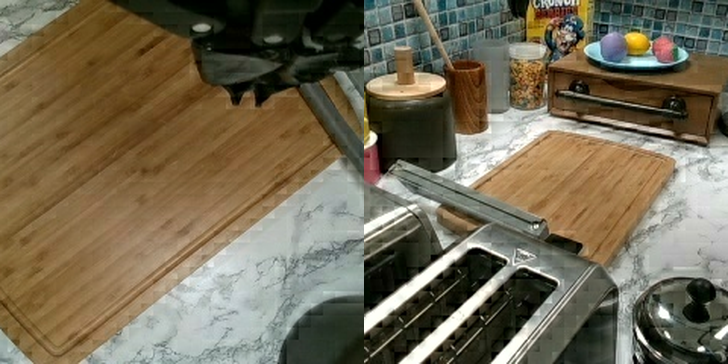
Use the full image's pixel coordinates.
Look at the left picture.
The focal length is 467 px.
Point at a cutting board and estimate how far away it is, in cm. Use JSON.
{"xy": [102, 175], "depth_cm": 47.5}
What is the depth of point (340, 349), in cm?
36.1
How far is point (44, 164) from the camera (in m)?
0.476
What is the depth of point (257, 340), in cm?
46.6
